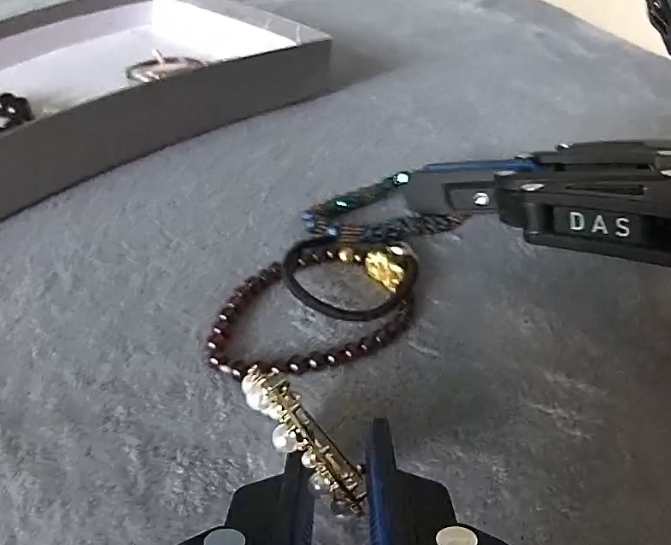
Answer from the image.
Find how much deeper the surface at (124,53) is than the surface at (652,526) in this image.
~20.4 cm
Find how much deeper the surface at (326,159) is than the surface at (632,460) in this image.
~10.8 cm
Find how much deeper the surface at (326,38) is than the surface at (473,259) in this image.
~7.4 cm
Report the depth value at the surface at (478,233).
~21.8 cm
